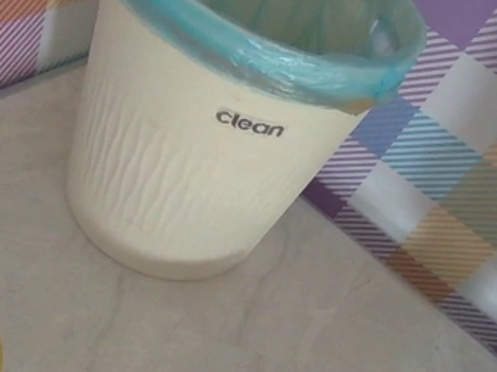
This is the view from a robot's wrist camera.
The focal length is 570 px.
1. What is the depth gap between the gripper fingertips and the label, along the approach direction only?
28.8 centimetres
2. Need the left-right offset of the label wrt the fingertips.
2.4 centimetres to the left
